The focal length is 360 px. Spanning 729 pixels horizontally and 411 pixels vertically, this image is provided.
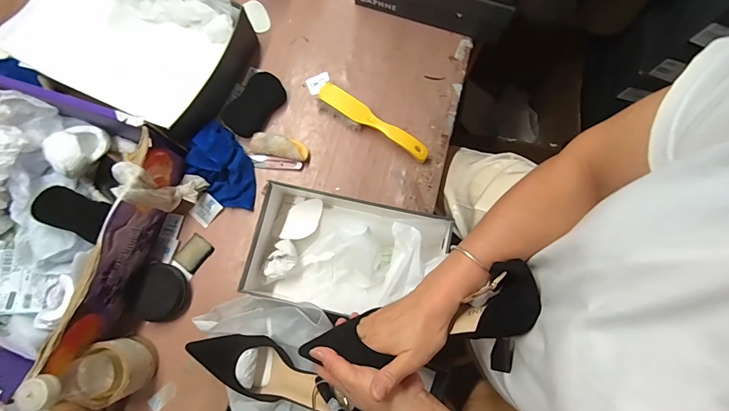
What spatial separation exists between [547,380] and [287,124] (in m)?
0.571

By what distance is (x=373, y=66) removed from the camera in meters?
0.709

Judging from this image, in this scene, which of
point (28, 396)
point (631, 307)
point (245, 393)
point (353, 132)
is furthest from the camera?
point (353, 132)

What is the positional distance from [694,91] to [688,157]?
5.0 centimetres

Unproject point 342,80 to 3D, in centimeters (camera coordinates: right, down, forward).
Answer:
(-4.4, -24.4, 71.3)

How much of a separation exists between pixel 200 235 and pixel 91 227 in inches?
6.26

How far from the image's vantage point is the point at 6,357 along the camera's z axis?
522 millimetres

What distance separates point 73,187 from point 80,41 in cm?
26.3

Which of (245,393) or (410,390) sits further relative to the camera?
(245,393)

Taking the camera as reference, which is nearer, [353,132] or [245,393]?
[245,393]

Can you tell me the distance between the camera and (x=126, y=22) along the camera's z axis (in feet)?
2.146

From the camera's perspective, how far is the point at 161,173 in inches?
23.75

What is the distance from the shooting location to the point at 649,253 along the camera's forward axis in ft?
0.731

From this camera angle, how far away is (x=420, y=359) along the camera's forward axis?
1.193 ft

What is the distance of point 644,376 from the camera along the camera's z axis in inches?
8.46

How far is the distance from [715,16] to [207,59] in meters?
0.849

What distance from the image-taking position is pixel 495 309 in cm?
35.4

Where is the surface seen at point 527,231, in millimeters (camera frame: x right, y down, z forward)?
(160, 26, 355)

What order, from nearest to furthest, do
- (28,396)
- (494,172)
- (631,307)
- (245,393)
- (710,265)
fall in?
(710,265) < (631,307) < (28,396) < (245,393) < (494,172)

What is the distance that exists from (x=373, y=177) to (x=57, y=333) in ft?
1.673

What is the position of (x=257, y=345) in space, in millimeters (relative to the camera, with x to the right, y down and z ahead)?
(-158, 206, 534)

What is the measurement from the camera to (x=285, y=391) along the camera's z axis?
0.536 meters

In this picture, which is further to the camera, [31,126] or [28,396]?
[31,126]
